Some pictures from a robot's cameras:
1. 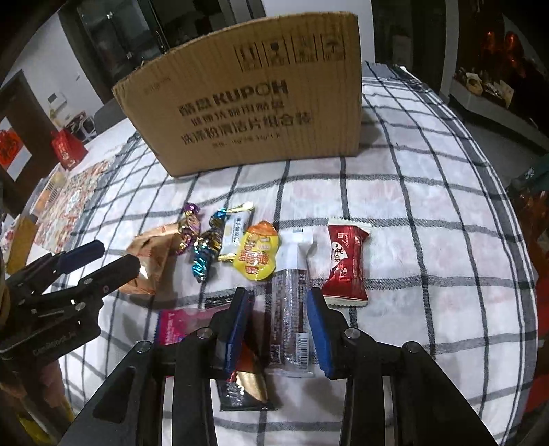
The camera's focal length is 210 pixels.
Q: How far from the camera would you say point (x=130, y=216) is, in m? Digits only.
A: 0.239
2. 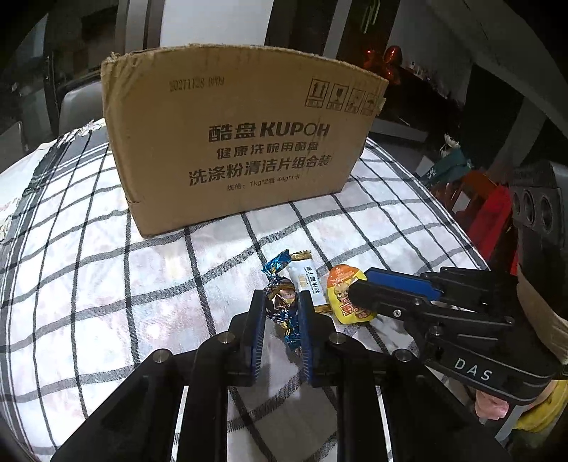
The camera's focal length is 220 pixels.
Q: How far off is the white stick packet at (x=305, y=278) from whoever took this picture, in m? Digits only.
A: 0.166
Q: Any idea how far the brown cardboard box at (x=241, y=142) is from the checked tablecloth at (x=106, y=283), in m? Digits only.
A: 0.157
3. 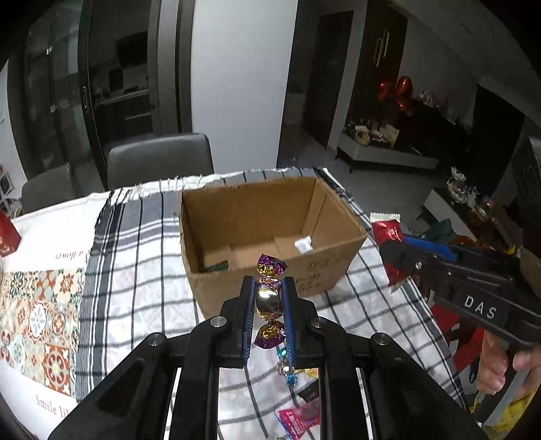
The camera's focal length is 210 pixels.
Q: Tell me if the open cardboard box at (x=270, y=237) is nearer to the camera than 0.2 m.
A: No.
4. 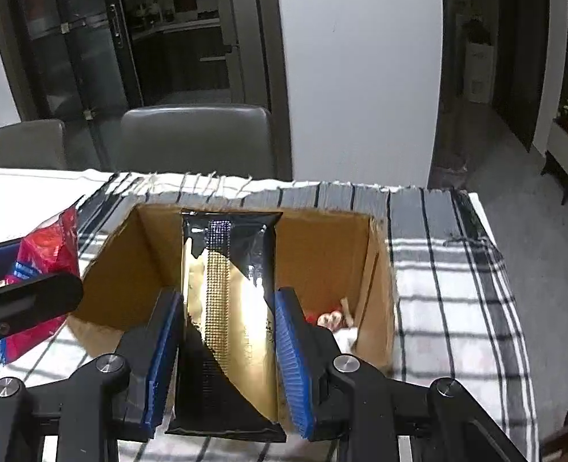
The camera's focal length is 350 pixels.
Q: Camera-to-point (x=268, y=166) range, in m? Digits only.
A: 0.663
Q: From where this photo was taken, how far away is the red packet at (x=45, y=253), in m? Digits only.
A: 0.113
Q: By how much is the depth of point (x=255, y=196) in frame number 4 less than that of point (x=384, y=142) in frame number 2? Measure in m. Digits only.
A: 1.880
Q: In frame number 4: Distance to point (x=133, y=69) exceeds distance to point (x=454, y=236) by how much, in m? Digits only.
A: 0.910
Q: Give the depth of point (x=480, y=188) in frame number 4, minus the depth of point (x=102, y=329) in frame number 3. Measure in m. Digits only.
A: 1.602
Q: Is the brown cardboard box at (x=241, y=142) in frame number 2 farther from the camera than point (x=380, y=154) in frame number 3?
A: No.
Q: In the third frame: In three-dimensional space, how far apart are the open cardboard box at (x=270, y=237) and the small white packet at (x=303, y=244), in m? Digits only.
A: 0.067
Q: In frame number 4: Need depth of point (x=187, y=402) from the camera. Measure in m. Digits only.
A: 0.104
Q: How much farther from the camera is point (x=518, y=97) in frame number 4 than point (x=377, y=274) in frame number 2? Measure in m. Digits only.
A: 2.139
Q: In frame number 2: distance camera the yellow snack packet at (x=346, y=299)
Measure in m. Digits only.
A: 0.146
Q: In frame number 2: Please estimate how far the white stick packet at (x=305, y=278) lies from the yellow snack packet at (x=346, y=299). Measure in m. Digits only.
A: 0.035
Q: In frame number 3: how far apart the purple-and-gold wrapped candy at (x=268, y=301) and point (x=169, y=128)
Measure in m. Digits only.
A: 1.498
